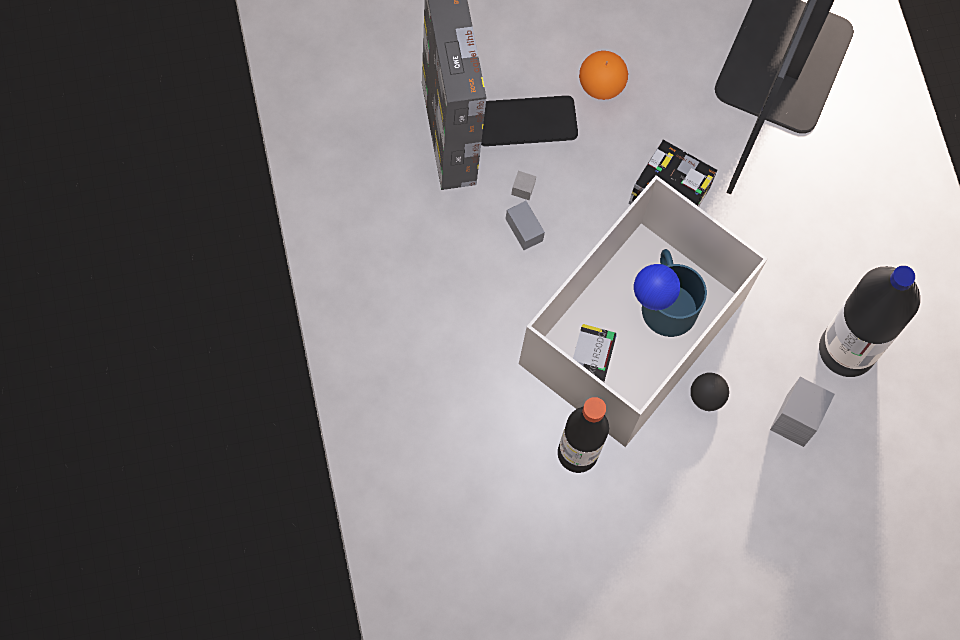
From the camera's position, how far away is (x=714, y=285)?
268.7cm

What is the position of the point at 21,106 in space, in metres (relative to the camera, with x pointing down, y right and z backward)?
(-0.414, -0.888, -3.445)

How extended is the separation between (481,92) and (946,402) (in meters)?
0.842

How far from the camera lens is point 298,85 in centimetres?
276.8

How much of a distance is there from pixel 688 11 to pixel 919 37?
930 millimetres

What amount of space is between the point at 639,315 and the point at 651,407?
0.643ft

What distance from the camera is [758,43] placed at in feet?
9.250

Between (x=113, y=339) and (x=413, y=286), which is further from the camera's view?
(x=113, y=339)

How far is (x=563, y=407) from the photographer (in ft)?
8.581

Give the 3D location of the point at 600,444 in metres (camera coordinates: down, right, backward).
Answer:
(0.172, 0.166, -2.457)

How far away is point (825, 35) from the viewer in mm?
2830

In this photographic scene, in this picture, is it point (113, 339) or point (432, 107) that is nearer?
point (432, 107)

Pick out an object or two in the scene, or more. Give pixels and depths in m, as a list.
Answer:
- block (524, 225): 2.669 m
- mug (684, 304): 2.671 m

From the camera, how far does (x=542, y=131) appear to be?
2.753m

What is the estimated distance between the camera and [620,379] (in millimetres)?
2631

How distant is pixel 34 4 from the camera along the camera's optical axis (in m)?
3.519

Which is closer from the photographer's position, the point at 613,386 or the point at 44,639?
the point at 613,386

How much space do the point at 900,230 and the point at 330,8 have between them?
0.955 m
